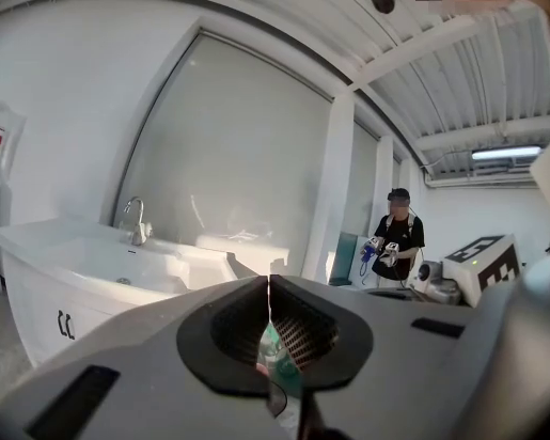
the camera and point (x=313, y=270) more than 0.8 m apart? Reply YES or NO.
YES
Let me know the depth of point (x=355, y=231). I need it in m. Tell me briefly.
In camera coordinates, point (x=355, y=231) has a depth of 1.79 m.
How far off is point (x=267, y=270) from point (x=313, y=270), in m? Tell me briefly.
Taking depth into account, point (x=313, y=270) and point (x=267, y=270) are 0.42 m apart.
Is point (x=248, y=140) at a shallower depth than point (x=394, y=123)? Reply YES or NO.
YES
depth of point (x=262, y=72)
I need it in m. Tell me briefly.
Along the camera's viewing axis, point (x=262, y=72) is 1.05 m out.
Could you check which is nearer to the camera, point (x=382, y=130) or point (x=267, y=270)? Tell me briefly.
Comparing point (x=382, y=130) and point (x=267, y=270), the smaller distance from the camera belongs to point (x=267, y=270).
